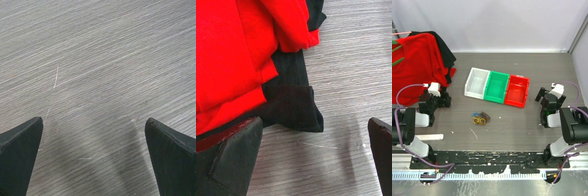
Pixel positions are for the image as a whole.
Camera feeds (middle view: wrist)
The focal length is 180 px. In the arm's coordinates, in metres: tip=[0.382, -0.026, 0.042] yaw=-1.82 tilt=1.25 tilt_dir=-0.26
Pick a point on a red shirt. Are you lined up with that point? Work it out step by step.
Red shirt: pixel (198, 61)
Where the gripper would land if it went straight down: (315, 120)
Offset right in the picture ~ -0.079 m
Offset up in the picture ~ 0.028 m
Picture right, in the arm's axes = (cos(yaw), sin(yaw)) = (cos(-1.82), sin(-1.82)) = (-0.247, -0.969)
Picture up, in the arm's axes = (-sin(yaw), cos(yaw)) = (0.969, -0.247)
Move = offset right * picture right + offset up * picture up = -0.079 * (-0.247, -0.969) + 0.028 * (0.969, -0.247) = (0.047, 0.070) m
Goal = tip + move = (0.382, -0.026) + (0.047, 0.070) = (0.429, 0.044) m
Length of the move = sqrt(0.047**2 + 0.070**2) = 0.084 m
Lined up (within 0.02 m)? 0.084 >= 0.02, so no
